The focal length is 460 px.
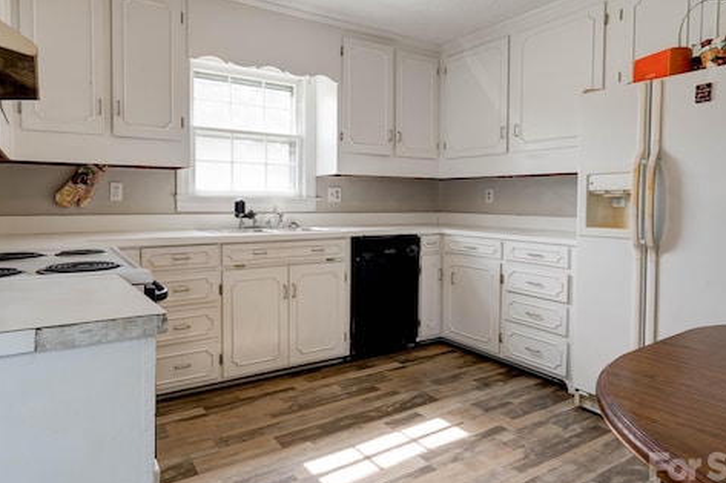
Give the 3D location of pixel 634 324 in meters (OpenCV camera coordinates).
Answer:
(1.29, 0.39, 2.38)

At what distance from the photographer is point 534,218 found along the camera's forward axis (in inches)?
137

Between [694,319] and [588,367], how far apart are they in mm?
573

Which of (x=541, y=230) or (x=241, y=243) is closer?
(x=241, y=243)

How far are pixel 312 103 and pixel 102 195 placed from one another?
1.64 meters

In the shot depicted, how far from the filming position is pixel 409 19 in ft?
10.5

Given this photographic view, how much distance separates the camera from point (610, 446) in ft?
7.28

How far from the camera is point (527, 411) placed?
8.29ft

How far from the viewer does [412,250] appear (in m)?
3.30

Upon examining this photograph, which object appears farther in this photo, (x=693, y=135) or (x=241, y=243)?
(x=241, y=243)

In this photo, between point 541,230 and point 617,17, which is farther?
point 541,230

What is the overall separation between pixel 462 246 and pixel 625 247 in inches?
44.1

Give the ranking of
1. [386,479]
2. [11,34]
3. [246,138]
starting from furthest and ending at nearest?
[246,138] > [386,479] > [11,34]

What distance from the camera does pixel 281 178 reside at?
3.41 meters

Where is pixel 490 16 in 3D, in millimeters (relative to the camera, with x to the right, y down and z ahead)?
(872, -1577, 3216)

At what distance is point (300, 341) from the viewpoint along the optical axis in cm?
288

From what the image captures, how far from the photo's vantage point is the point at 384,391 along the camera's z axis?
2.68 meters

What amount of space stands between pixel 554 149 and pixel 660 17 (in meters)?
0.87

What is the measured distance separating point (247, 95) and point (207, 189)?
75 centimetres

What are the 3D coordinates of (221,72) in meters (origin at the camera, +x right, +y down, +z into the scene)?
(-0.98, -1.17, 3.03)

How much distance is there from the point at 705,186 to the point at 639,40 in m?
1.04

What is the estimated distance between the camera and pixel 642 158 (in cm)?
228

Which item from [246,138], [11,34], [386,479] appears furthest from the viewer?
[246,138]
